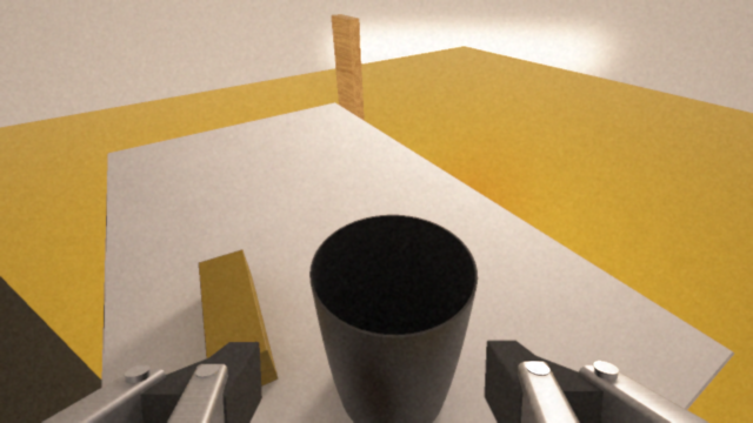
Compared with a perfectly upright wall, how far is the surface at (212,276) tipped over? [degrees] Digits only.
90

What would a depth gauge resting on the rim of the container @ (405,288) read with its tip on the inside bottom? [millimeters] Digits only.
144

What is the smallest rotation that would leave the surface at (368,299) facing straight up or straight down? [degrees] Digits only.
87

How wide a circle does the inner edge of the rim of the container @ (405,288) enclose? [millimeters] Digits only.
106

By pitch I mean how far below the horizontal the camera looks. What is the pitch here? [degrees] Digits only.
37

